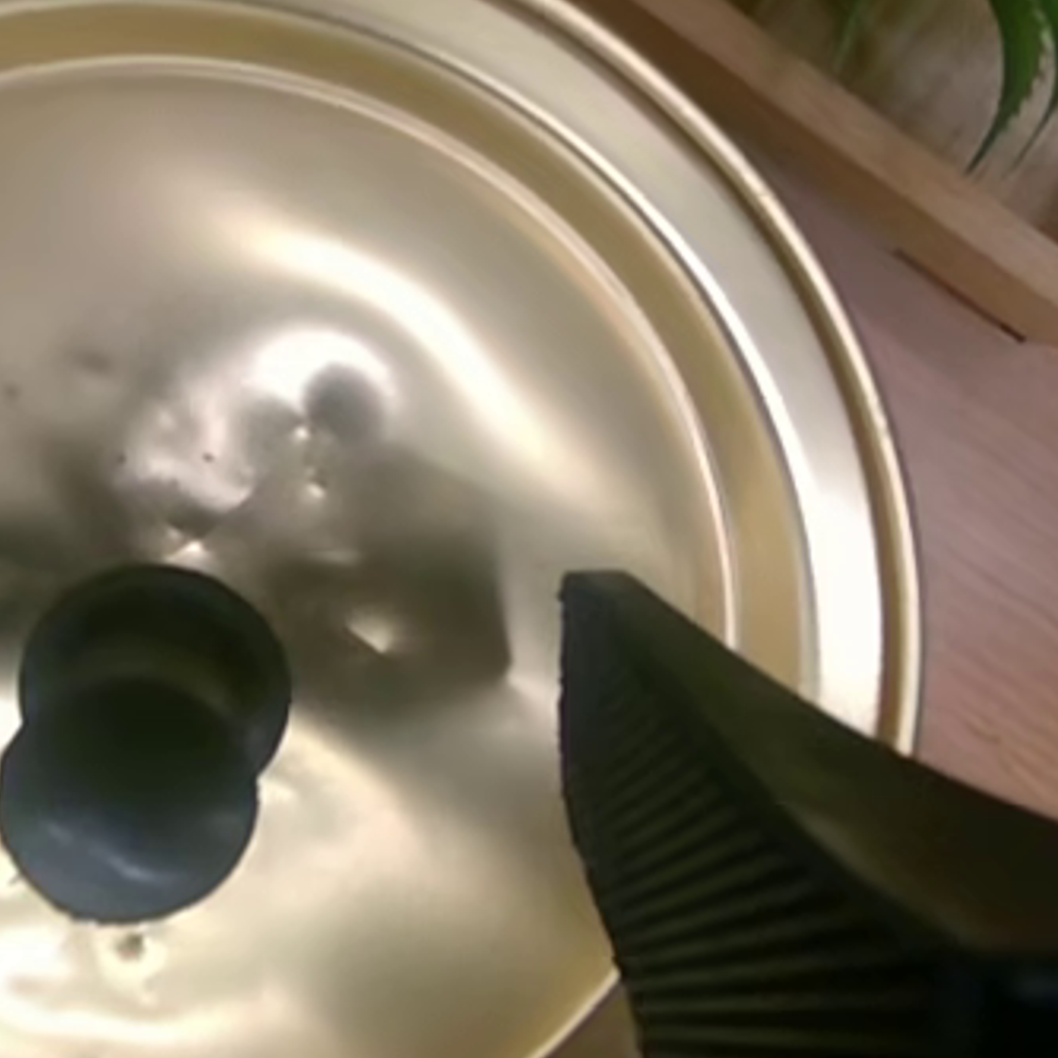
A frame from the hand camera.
(1) how long is the dark knob actually, not in the image
(in cm) Format: JSON
Solution: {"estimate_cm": 3.4}
(2) What's the depth to the lid? (in cm) Format: JSON
Solution: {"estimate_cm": 13.3}
(3) Is the dark knob's width bigger than 4 centimeters? Format: JSON
Solution: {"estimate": false}
